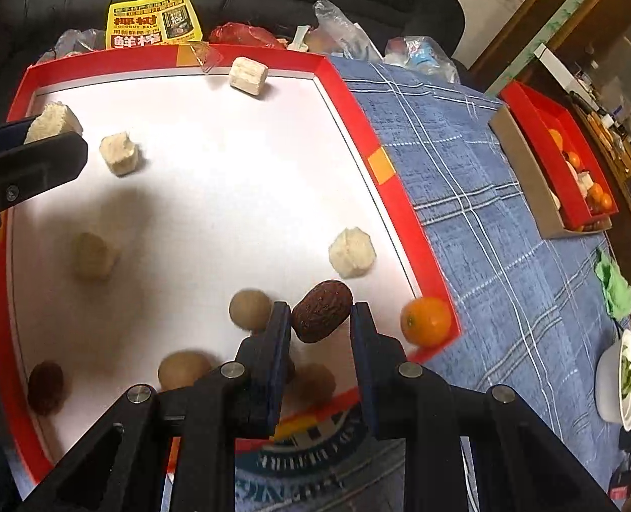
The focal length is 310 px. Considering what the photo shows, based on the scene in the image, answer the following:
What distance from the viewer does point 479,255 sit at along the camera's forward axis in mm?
258

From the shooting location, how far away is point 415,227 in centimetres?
20.6

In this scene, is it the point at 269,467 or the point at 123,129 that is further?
the point at 123,129

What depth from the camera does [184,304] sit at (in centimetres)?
15.0

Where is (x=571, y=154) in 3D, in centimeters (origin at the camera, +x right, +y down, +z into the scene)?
(40.1, -15.2, 34.1)

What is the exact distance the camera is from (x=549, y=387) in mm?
232

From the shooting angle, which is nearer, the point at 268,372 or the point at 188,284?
the point at 268,372

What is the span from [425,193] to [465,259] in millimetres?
70

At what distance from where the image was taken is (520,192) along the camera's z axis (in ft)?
1.11

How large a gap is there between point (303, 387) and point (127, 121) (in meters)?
0.20

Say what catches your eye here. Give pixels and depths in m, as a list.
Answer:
- wrinkled brown date [321, 317]: 0.115 m

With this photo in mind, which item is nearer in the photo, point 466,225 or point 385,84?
point 466,225

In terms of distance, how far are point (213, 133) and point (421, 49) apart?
83.4 cm

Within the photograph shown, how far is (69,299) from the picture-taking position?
12.3cm

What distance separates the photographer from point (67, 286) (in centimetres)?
12.4

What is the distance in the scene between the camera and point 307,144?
22.4cm

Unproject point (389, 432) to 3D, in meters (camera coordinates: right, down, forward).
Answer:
(0.018, 0.045, 0.067)

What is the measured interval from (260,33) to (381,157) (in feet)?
2.05
